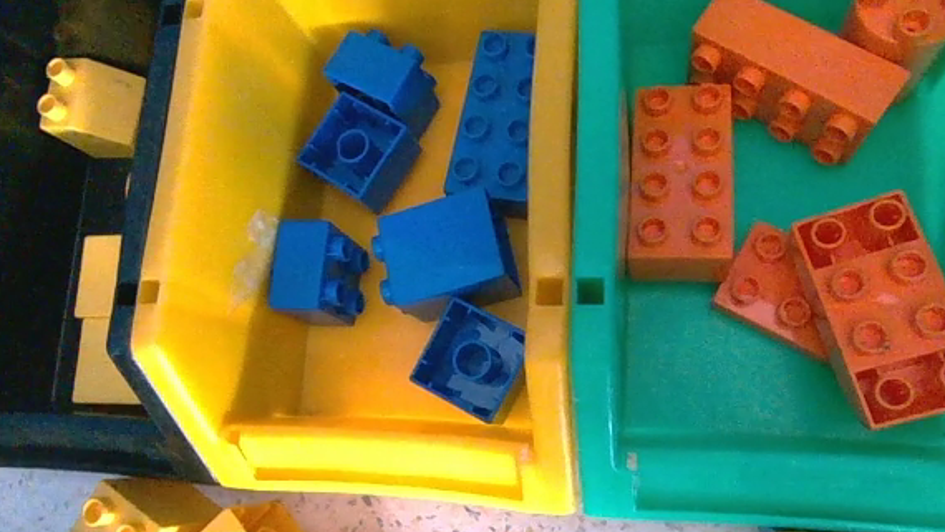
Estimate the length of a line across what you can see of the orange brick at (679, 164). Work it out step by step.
Physical size ≈ 6.5 cm
Opposite edges: (679, 87), (679, 279)
Apparent size = 279 − 87 = 192 px
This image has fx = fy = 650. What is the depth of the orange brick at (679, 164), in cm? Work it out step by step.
Depth = focal length × physical size / apparent size = 650 × 6.5 / 192 = 22.0 cm
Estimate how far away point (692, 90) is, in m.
0.214
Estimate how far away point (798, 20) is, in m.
0.199
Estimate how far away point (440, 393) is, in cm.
21.0
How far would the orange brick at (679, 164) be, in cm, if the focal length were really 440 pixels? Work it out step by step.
Depth = focal length × physical size / apparent size = 440 × 6.5 / 192 = 14.9 cm
